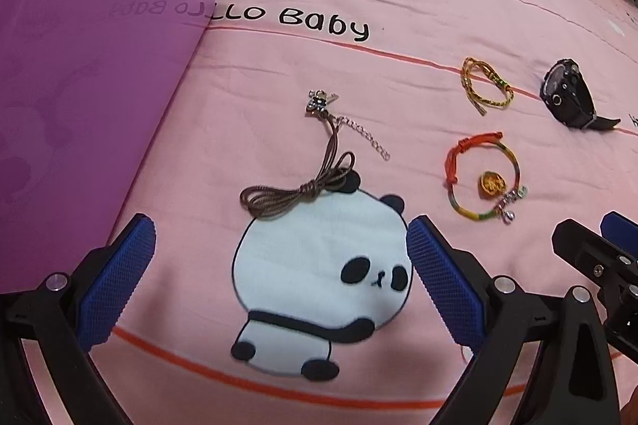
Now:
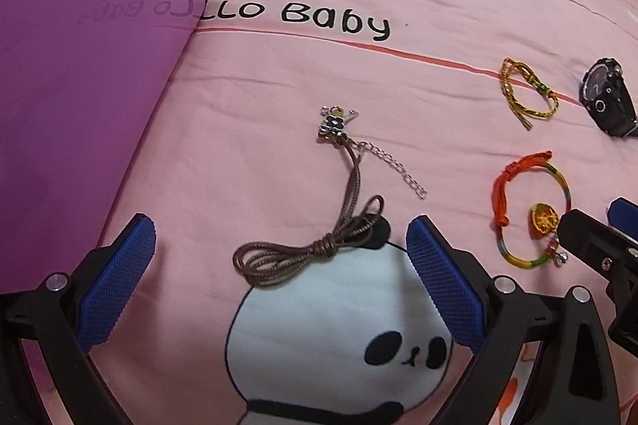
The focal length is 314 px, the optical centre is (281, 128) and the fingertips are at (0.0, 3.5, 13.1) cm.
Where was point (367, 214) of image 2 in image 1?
[342, 167]
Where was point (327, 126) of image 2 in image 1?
[313, 104]
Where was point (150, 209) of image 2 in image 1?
[174, 163]
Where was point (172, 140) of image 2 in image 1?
[192, 112]
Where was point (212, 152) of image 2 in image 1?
[224, 121]
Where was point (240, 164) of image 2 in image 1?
[245, 130]
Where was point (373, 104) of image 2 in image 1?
[351, 90]
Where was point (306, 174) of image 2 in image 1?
[296, 138]
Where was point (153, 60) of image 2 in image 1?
[174, 50]
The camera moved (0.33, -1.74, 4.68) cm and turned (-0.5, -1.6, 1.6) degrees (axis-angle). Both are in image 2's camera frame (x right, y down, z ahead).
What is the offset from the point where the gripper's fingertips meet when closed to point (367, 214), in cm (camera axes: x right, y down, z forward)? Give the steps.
In image 1: (342, 167)
Lens distortion: too large to triangulate
Depth ≈ 13.1 cm
Right of the camera ≈ 3.8 cm
Down from the camera ≈ 3.8 cm
From the fingertips = (right, down, depth) - fingertips = (3.8, 3.8, 13.1) - (0.0, 3.5, 13.1) = (3.8, 0.3, 0.0) cm
Would closing now pinch that exact spot? maybe
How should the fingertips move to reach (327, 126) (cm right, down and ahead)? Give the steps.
In image 1: (313, 104)
Lens distortion: small
Without the rotation = (313, 104) rotated by (0.5, 1.6, -1.6) degrees = (321, 100)
Disparity in y = 100 - 126 = -26 px
Pixels from centre = 100 - 128 = -28 px
Depth = (focal length · move down - pixels from centre · move ahead) / disparity = (314 · (-1.74) - (-28) · 4.68) / (-26) = (-546.36 - (-131.04)) / (-26) = -415.32 / (-26) = 16.0 cm
Right of the camera = (x - centre x) · depth / focal length = (327 - 281) · 16.0 / 314 = 2.3 cm
Down from the camera = (y - centre y) · depth / focal length = (126 - 128) · 16.0 / 314 = -0.1 cm
From the fingertips = (right, down, depth) - fingertips = (2.3, -0.1, 16.0) - (0.0, 3.5, 13.1) = (2.3, -3.6, 2.9) cm
Would closing now pinch that exact spot? no
